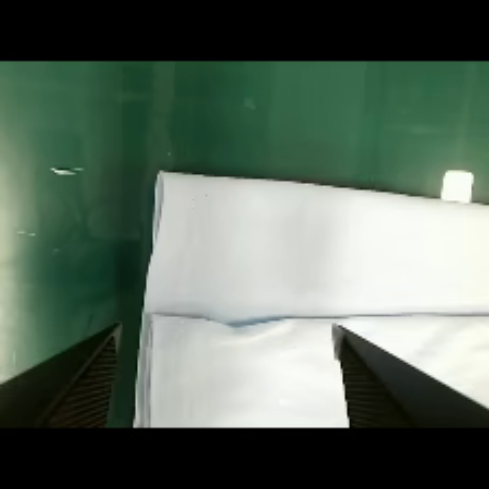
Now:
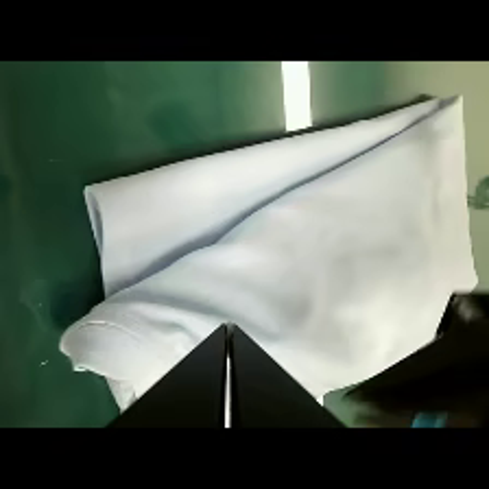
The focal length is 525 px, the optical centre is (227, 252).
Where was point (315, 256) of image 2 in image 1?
[425, 350]
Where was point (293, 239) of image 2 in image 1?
[402, 319]
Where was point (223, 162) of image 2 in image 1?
[337, 200]
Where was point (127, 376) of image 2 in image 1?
[161, 410]
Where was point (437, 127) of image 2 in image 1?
out of view
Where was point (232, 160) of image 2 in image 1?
[348, 200]
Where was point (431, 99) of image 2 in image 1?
out of view
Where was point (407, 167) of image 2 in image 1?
out of view
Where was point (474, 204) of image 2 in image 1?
out of view
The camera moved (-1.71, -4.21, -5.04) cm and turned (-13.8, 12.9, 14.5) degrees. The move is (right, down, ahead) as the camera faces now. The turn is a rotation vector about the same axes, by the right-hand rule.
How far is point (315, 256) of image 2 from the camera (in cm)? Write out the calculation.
In image 1: (425, 350)
Lens distortion: small
Corrected for the turn = (425, 350) rotated by (13.8, -12.9, -14.5) degrees = (300, 186)
Shift in y = 186 − 256 = -70 px
Pixels from centre = 186 − 252 = -66 px
Depth = (focal length × move down − pixels from centre × move ahead) / shift = (525 × (-4.21) − (-66) × (-5.04)) / (-70) = (-2210.25 − 332.64) / (-70) = -2542.89 / (-70) = 36.3 cm
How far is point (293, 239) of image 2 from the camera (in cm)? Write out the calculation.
In image 1: (402, 319)
Lens distortion: small
Corrected for the turn = (402, 319) rotated by (13.8, -12.9, -14.5) degrees = (274, 163)
Shift in y = 163 − 239 = -76 px
Pixels from centre = 163 − 252 = -89 px
Depth = (focal length × move down − pixels from centre × move ahead) / shift = (525 × (-4.21) − (-89) × (-5.04)) / (-76) = (-2210.25 − 448.56) / (-76) = -2658.81 / (-76) = 35.0 cm
